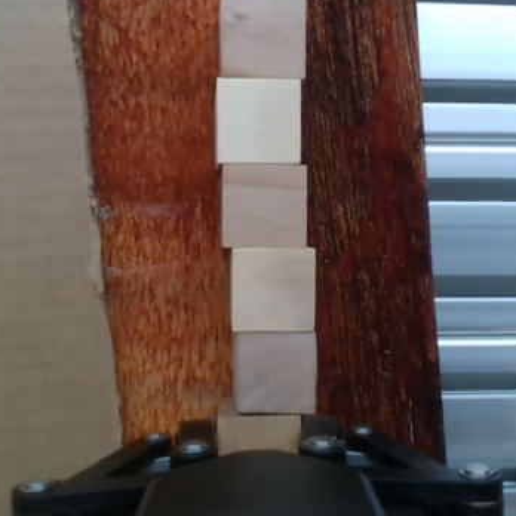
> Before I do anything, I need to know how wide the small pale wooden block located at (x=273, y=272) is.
In reality, the small pale wooden block located at (x=273, y=272) is 29 millimeters wide.
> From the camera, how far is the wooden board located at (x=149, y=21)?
The distance between the lens and the wooden board located at (x=149, y=21) is 257 millimeters.
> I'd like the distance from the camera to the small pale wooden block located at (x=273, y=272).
The distance from the camera to the small pale wooden block located at (x=273, y=272) is 235 millimeters.
